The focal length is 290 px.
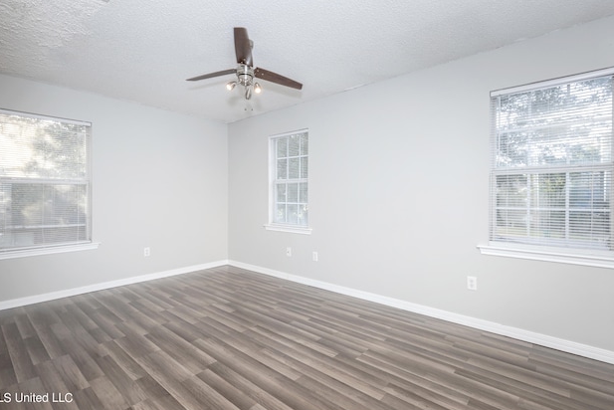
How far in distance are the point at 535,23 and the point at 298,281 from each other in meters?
3.85

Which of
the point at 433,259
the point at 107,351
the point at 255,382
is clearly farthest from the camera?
the point at 433,259

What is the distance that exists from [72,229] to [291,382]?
360 centimetres

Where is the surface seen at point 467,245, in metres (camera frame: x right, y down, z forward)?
(1.59, 0.40, 2.94)

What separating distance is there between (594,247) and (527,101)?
1.35 metres

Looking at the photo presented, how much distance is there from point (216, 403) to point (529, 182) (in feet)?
10.0

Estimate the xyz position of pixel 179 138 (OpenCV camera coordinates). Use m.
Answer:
(-2.12, -1.10, 4.87)

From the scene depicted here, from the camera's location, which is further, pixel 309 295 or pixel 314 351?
pixel 309 295

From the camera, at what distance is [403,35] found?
2.55 meters

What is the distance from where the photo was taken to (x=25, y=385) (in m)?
1.97

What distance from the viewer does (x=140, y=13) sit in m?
2.24

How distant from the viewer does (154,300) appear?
11.9 feet

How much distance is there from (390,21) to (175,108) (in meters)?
3.56

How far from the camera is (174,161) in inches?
190

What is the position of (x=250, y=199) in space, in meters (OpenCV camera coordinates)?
(-1.00, -0.10, 5.16)

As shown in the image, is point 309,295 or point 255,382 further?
point 309,295

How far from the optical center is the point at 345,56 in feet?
9.57

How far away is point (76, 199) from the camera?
3.86 m

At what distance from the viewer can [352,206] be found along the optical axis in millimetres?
3818

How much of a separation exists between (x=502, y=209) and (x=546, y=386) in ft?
4.78

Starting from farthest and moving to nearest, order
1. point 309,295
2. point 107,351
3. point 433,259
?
point 309,295 > point 433,259 > point 107,351

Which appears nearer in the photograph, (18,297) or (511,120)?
(511,120)

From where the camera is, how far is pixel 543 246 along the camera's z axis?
2.62 m
